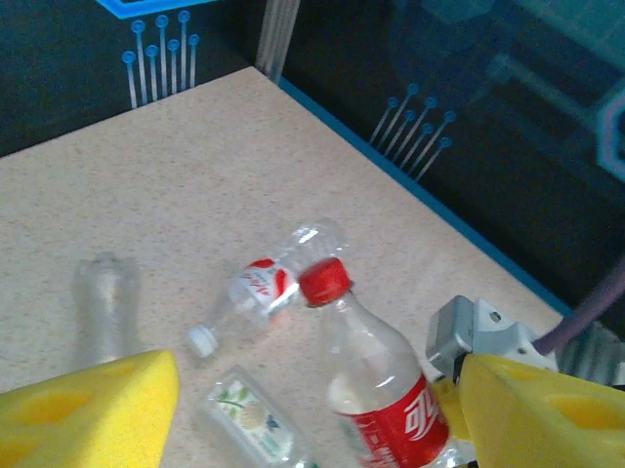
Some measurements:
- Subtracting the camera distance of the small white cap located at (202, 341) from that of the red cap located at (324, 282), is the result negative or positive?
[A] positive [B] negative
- [B] negative
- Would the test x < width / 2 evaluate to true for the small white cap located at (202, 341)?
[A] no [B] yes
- [B] yes
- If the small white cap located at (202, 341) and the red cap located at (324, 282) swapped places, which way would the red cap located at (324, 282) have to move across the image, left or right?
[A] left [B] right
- [A] left
